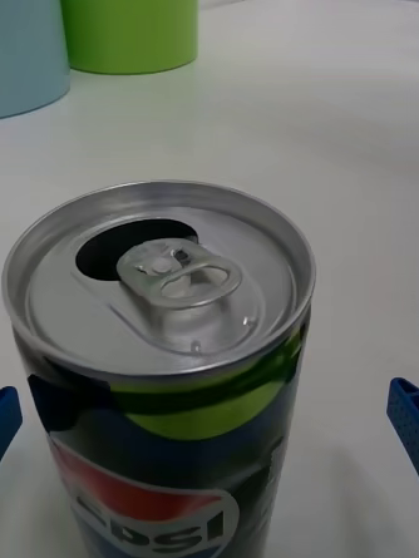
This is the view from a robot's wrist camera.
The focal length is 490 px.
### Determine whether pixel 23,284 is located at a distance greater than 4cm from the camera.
Yep.

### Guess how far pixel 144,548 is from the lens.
10.0cm.

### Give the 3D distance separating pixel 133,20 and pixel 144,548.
45.7cm.

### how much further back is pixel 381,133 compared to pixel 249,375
29.9cm.

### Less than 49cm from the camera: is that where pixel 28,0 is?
Yep.

